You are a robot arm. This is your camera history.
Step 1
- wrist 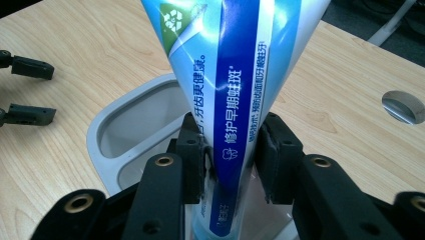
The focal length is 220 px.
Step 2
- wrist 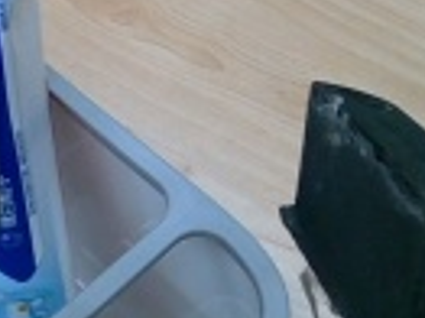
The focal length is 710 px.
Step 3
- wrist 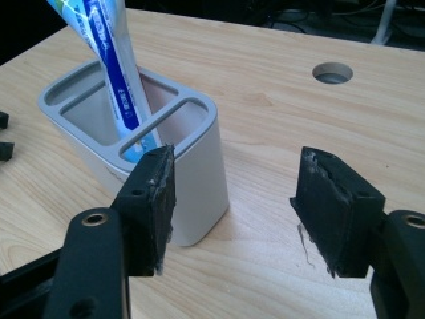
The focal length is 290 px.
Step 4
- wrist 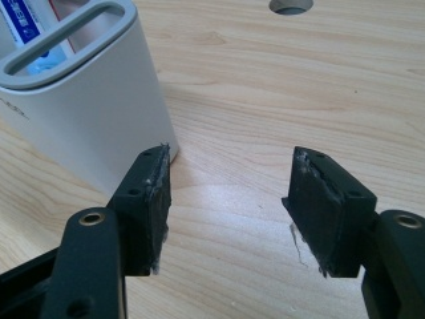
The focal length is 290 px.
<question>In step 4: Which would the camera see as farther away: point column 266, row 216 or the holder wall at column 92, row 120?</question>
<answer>point column 266, row 216</answer>
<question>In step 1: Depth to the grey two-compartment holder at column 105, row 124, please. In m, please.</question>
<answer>0.128 m</answer>
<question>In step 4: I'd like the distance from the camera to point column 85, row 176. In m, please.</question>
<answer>0.192 m</answer>
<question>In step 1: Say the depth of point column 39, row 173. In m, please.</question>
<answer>0.222 m</answer>
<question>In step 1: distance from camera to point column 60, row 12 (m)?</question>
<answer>0.355 m</answer>
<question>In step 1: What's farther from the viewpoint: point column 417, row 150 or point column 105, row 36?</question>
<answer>point column 105, row 36</answer>
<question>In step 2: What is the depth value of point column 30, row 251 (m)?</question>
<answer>0.170 m</answer>
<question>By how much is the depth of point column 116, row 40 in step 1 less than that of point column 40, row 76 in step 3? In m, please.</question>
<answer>0.154 m</answer>
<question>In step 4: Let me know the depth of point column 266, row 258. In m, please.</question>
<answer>0.177 m</answer>
